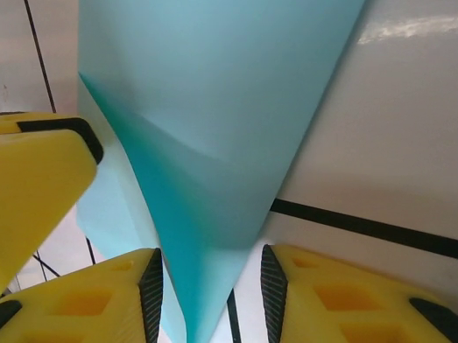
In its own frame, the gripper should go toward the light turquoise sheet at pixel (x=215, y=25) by 0.001 metres right and 0.059 metres up.
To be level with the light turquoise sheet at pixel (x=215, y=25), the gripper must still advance 0.020 metres.
